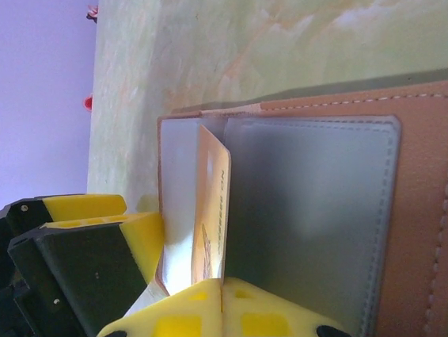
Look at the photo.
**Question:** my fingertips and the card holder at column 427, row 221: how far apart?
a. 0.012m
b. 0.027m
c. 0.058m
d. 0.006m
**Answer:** c.

